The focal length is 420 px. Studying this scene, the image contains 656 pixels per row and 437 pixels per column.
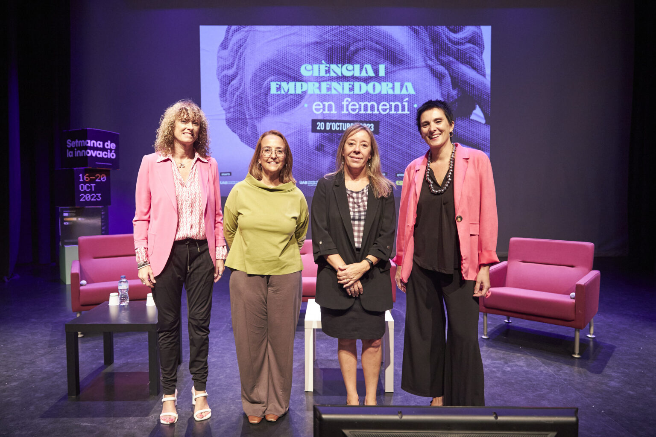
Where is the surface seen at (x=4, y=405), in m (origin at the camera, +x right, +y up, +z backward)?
(-1.91, -1.10, -2.48)

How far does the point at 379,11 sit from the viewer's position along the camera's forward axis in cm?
702

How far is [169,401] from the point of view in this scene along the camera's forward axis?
2314mm

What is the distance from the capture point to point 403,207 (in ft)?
7.43

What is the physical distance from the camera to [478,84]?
7016mm

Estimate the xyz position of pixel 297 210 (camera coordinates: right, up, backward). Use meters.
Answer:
(-0.16, 0.04, -2.26)

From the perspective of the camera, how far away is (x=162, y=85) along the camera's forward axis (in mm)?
7211

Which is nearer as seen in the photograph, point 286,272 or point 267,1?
point 286,272

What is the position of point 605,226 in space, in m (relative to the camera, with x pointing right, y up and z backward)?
(5.01, -0.15, -7.57)

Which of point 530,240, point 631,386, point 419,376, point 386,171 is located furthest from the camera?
point 386,171

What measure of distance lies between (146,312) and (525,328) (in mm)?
3320

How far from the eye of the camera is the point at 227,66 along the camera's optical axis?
6.95 metres

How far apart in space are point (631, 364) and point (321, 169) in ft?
16.3

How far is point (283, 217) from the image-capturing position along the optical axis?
2186 millimetres

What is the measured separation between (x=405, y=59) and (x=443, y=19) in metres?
0.99

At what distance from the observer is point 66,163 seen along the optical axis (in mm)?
5836

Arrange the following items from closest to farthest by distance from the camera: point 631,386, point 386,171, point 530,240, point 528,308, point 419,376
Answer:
point 419,376
point 631,386
point 528,308
point 530,240
point 386,171

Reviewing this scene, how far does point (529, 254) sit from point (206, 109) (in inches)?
214

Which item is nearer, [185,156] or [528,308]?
[185,156]

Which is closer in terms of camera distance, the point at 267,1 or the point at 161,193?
the point at 161,193

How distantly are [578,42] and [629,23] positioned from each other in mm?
943

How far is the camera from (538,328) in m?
3.98

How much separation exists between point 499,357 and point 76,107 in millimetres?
7571
